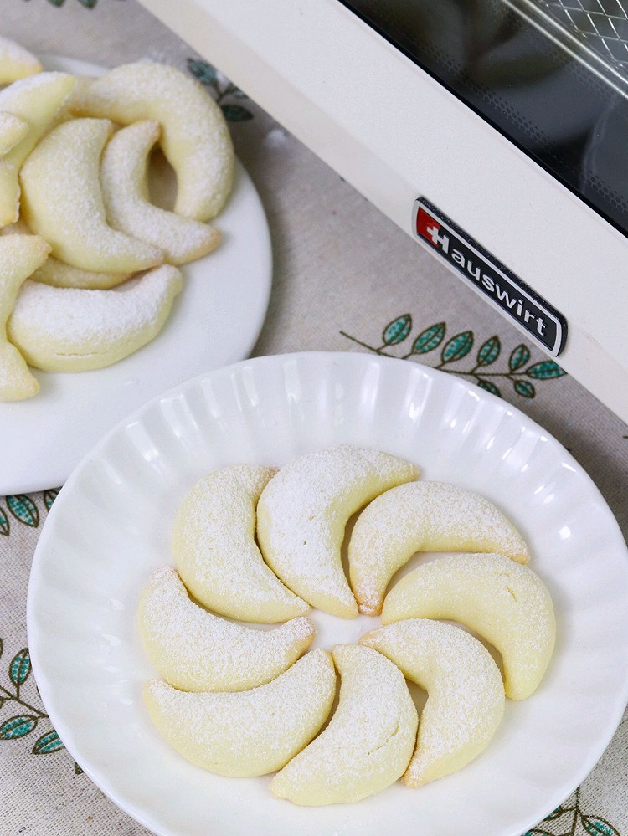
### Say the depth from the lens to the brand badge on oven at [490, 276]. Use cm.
47.1 cm

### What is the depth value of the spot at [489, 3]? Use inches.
17.2 in

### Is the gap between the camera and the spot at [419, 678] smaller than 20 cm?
no

